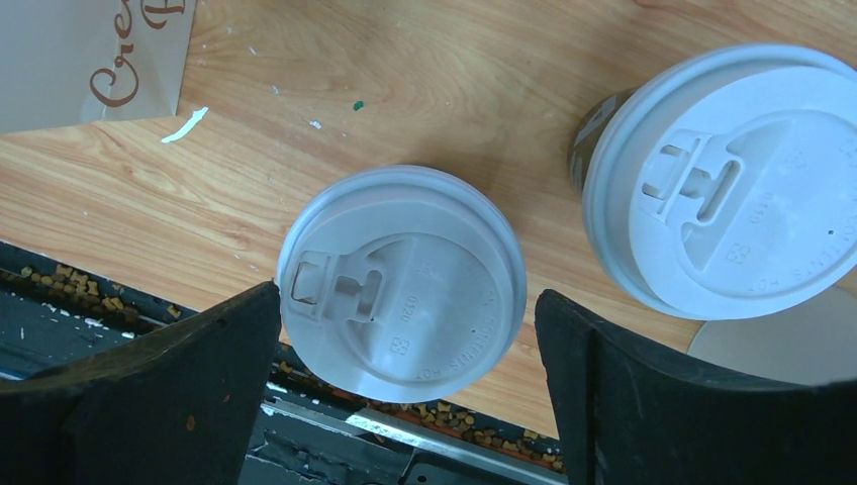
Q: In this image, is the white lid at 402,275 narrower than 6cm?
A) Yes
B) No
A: B
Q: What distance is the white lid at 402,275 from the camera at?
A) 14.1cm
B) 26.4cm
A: A
